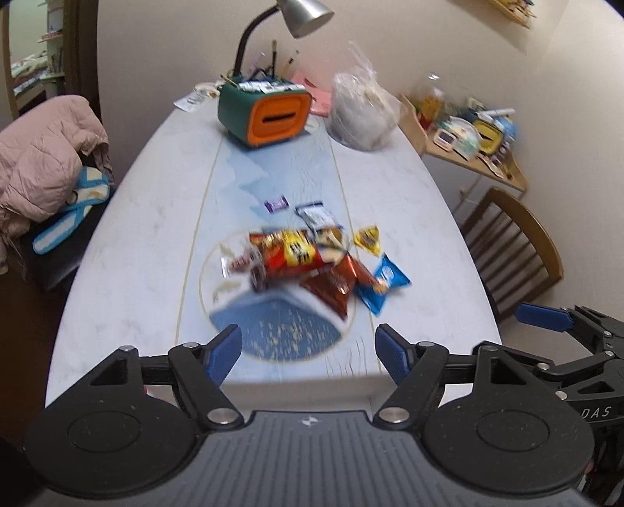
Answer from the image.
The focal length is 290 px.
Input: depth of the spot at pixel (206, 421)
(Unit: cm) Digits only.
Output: 5.8
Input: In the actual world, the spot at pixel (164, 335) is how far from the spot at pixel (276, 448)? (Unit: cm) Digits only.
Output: 36.7
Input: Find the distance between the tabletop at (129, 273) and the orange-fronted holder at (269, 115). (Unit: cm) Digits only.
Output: 45.2
